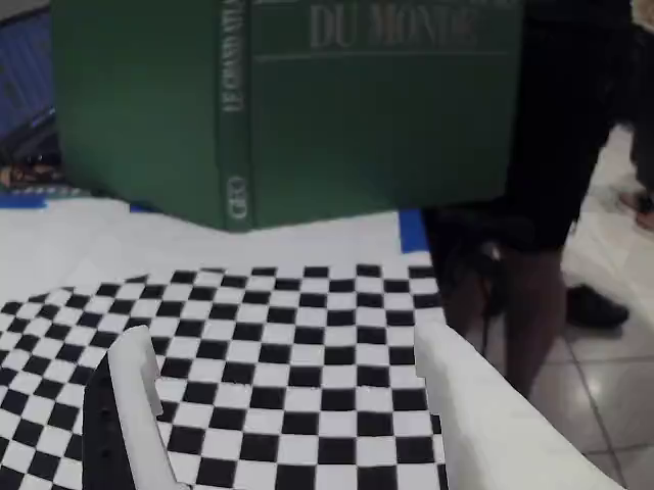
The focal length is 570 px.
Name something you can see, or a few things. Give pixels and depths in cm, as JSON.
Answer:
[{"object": "large green atlas", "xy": [287, 102], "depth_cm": 44.1}]

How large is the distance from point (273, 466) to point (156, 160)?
32.3 cm

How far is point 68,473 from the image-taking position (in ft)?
0.75

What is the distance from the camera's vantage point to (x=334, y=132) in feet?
1.54

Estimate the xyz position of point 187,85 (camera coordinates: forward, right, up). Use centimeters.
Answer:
(42.5, -14.8, 12.8)

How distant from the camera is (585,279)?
5.547 ft

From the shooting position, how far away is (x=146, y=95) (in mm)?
448

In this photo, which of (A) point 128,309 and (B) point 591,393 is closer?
(A) point 128,309

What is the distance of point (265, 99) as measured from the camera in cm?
43.2

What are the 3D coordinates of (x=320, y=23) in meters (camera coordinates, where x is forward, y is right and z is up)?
(0.417, -0.037, 0.173)

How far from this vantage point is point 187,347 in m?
0.34

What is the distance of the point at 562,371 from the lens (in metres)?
1.29

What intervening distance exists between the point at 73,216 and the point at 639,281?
1712 millimetres

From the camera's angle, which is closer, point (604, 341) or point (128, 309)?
point (128, 309)

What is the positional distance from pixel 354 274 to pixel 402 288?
0.133 feet

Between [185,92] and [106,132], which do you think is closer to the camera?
[185,92]

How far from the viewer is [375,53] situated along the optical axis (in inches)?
17.68

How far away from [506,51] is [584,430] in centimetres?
92.8
